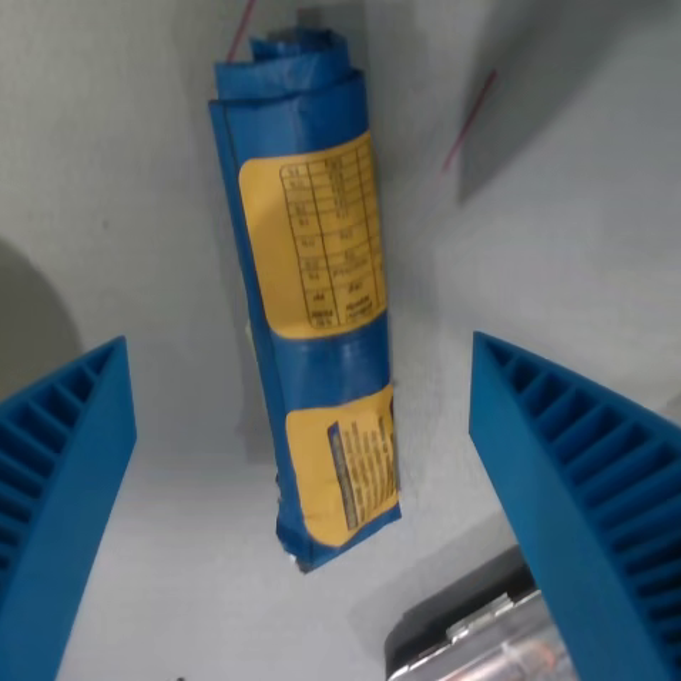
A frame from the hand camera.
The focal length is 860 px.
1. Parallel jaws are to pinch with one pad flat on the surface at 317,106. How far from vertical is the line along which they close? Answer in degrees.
8
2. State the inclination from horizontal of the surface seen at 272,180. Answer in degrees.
18
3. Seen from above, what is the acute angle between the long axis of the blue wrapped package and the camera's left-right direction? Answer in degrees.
84
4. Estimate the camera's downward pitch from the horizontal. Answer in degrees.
65
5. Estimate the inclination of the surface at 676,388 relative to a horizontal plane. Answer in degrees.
0
